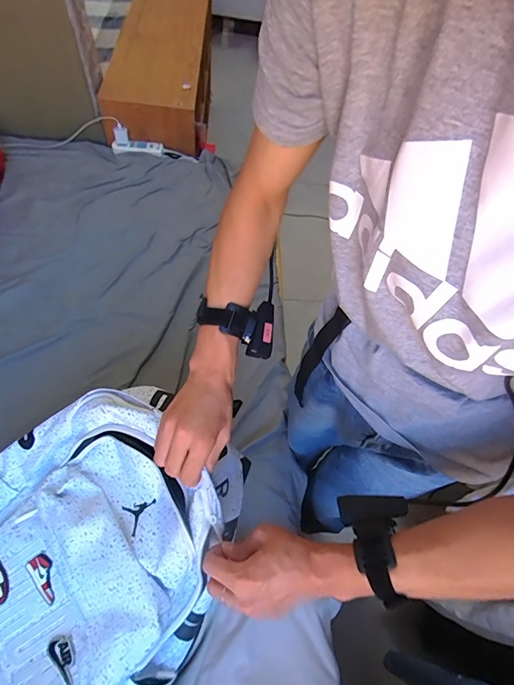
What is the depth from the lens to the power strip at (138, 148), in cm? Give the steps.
Opposite edges: (111, 146), (164, 149)
True size across the line of sight ≈ 17.7 cm
Apparent size = √((164 - 111)² + (149 - 146)²) = 53 px
Focal length ≈ 370 px
Depth = focal length × true size / apparent size = 370 × 17.7 / 53 = 123.6 cm
